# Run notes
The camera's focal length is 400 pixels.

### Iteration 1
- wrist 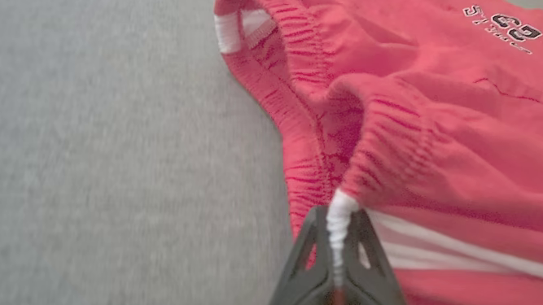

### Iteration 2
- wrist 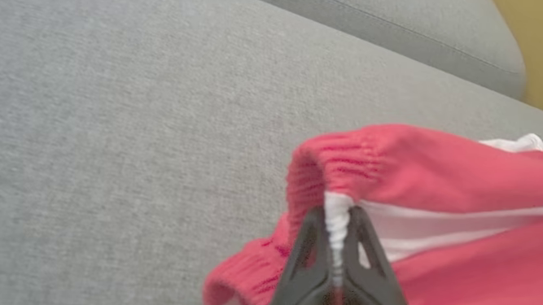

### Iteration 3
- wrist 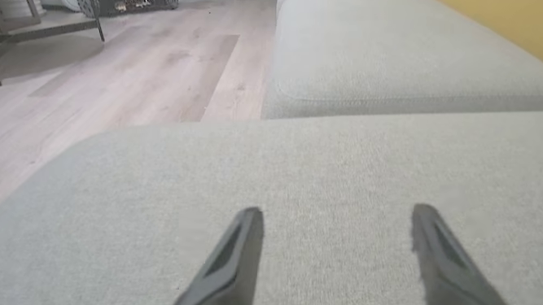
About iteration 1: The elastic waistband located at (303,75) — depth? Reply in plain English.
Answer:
I'd estimate 16.4 cm.
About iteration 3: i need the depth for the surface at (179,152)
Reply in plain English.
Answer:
Approximately 43.3 cm.
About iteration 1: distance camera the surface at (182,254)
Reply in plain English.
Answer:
15.5 cm from the camera.
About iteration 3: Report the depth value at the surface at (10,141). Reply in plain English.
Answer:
That's 135.3 cm.
